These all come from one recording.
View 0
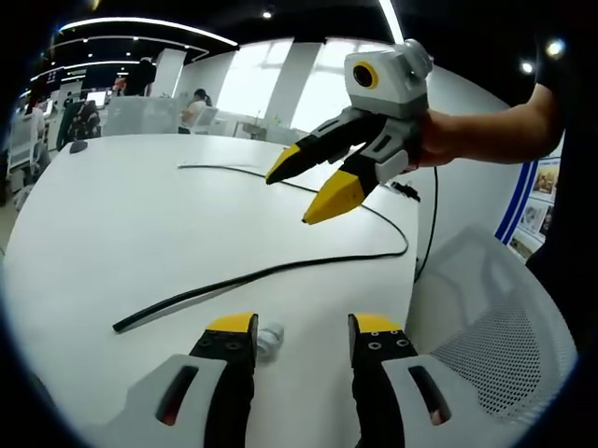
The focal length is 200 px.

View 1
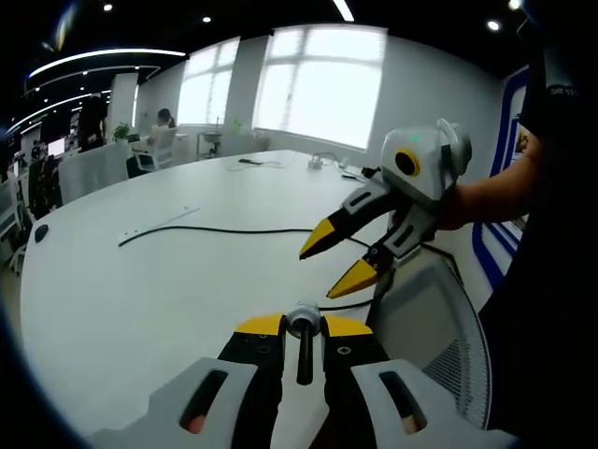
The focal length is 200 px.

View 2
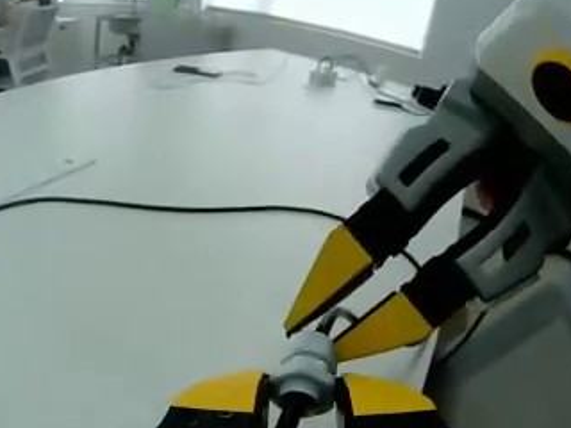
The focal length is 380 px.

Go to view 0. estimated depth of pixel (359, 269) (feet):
1.0
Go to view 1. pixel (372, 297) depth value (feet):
1.3
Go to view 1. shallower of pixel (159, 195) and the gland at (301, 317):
gland at (301, 317)
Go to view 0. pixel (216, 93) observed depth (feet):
13.0
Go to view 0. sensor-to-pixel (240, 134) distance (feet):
10.8
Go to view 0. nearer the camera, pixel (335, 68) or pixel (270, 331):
pixel (270, 331)
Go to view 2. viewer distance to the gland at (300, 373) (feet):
0.4
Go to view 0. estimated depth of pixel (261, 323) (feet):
0.5
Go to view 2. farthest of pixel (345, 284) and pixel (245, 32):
pixel (245, 32)
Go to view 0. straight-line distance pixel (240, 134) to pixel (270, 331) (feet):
12.4
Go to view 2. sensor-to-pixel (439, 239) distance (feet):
1.8
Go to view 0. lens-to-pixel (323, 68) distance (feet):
8.2
